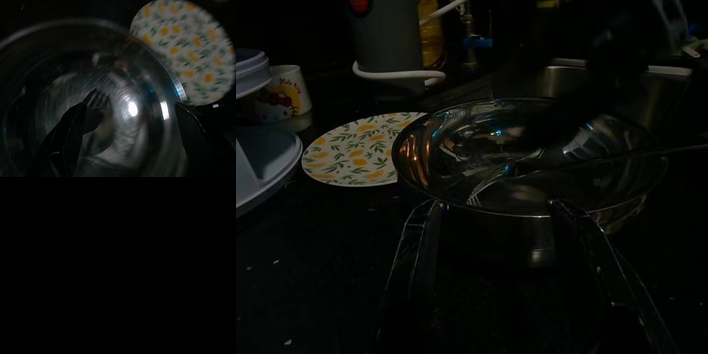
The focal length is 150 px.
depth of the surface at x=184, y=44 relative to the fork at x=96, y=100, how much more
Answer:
3.5 inches
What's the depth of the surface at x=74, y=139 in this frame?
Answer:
3.1 inches
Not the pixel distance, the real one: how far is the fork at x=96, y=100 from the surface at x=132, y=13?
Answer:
7.0 inches
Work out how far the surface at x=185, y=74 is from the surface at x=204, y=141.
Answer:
7.2 inches
